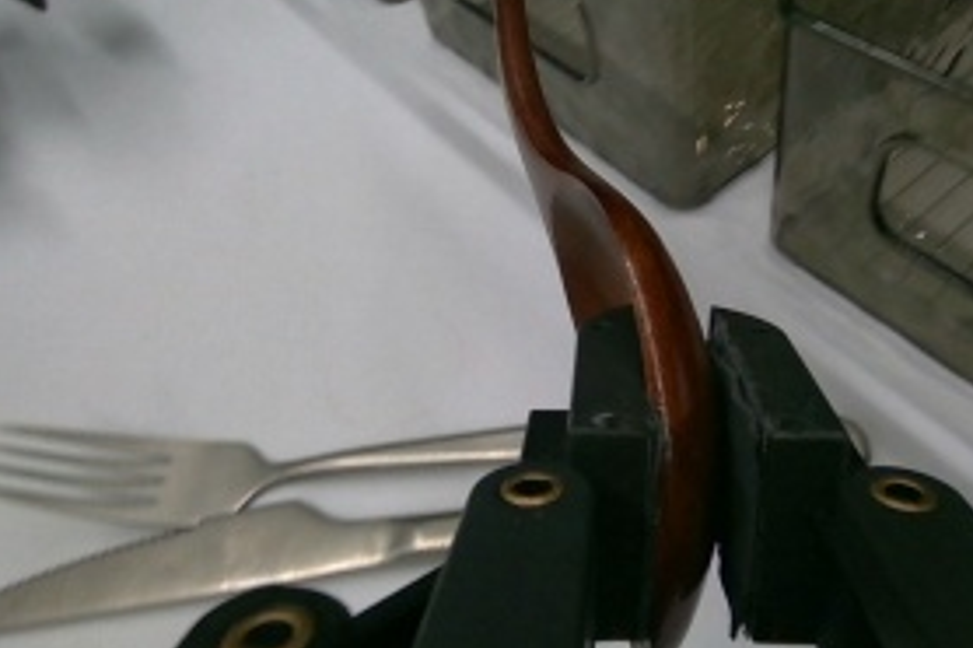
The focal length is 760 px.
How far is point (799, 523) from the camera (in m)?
0.074
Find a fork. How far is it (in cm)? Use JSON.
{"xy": [127, 478], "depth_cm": 20.1}
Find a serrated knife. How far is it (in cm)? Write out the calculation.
Location: (281, 544)
Opposite edges: (172, 533), (184, 602)
Apparent size = √((184 - 172)² + (602 - 533)²) = 70 px
Real size ≈ 1.7 cm
Distance from the camera = focal length · real size / apparent size = 760 · 1.7 / 70 = 18.5 cm
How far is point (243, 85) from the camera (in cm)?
30.6
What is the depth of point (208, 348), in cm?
22.5
